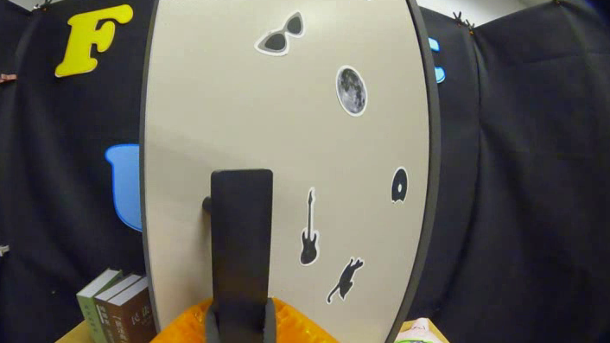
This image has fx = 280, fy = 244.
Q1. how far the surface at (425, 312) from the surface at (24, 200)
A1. Taking depth into account, the surface at (425, 312) and the surface at (24, 200) are 161.9 centimetres apart.

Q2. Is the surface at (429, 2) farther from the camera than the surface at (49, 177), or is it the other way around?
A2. Between the surface at (49, 177) and the surface at (429, 2), the one that lies farther from the camera is the surface at (429, 2).

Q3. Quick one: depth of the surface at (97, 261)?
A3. Along the camera's viewing axis, the surface at (97, 261) is 66.3 centimetres out.

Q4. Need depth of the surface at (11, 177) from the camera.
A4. The depth of the surface at (11, 177) is 54.8 centimetres.

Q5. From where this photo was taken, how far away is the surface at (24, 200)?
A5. The range from the camera to the surface at (24, 200) is 57.3 centimetres.

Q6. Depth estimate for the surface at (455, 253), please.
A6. From the lens, the surface at (455, 253) is about 99.8 centimetres away.

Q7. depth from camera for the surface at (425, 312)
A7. Looking through the camera, the surface at (425, 312) is about 100.7 centimetres away.

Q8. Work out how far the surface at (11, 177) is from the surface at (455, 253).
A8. The distance from the surface at (11, 177) to the surface at (455, 253) is 167.5 centimetres.

